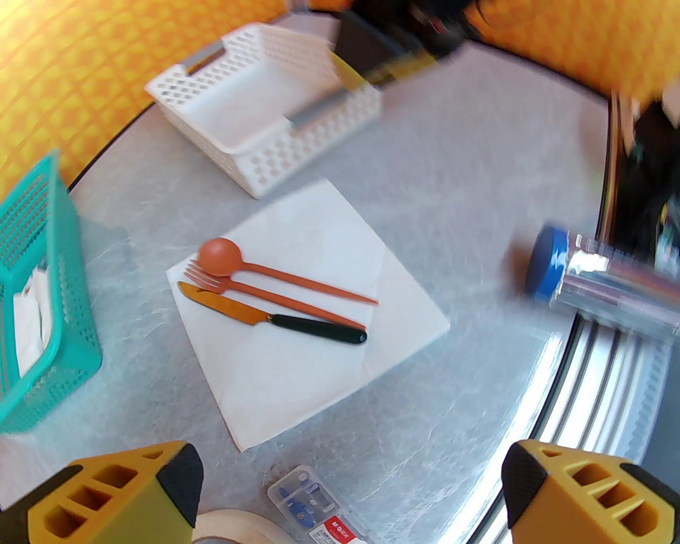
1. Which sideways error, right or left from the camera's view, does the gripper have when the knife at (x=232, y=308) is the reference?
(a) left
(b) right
b
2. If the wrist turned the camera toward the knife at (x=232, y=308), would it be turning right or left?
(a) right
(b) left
b
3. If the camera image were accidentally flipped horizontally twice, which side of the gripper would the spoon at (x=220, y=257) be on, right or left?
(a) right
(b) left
b
